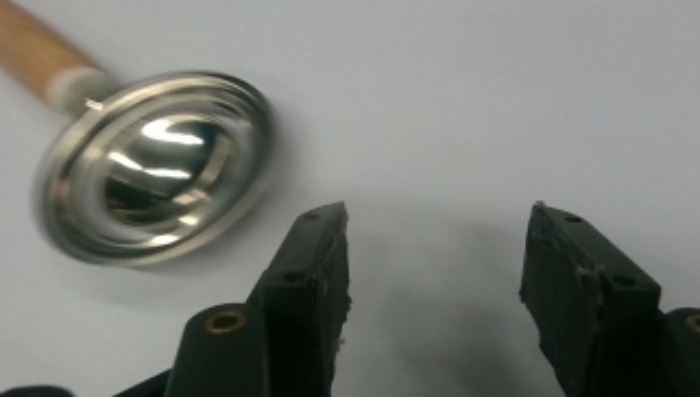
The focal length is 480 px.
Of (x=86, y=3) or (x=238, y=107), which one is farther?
(x=86, y=3)

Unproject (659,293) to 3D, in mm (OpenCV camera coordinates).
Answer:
(45, 14, 65)

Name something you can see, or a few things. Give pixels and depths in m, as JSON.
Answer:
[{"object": "small steel ladle", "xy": [151, 169], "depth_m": 0.149}]

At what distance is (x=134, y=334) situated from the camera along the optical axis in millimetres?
135

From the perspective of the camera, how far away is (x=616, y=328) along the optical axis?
67 millimetres

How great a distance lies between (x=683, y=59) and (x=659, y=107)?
0.080 feet

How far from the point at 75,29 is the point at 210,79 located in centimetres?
9.2

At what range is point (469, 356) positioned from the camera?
0.119 m

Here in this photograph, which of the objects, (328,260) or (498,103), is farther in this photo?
(498,103)

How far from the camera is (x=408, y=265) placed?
0.135 m

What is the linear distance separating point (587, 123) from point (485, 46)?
0.048 meters

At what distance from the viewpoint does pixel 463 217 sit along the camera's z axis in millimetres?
139

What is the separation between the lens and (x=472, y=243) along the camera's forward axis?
13.5cm

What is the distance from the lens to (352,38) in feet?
0.608

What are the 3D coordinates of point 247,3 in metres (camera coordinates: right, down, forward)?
(-0.042, -0.082, 0.207)

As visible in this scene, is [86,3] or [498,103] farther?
[86,3]

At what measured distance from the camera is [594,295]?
69 millimetres

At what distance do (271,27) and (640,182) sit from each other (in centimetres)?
14.7
